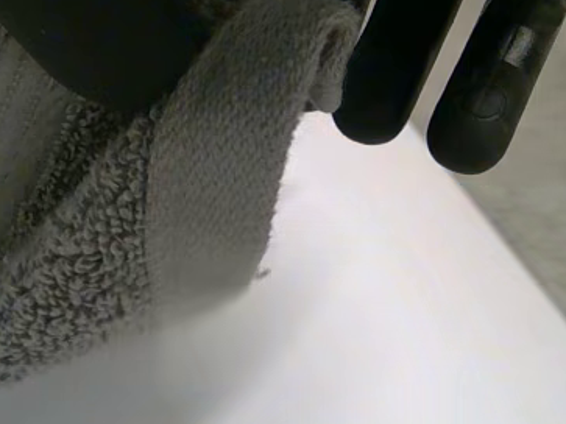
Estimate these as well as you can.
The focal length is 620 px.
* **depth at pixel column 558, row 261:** 61.2 centimeters.
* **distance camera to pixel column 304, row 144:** 52.2 centimeters.
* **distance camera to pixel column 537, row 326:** 58.1 centimeters.
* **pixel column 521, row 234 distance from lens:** 62.3 centimeters.
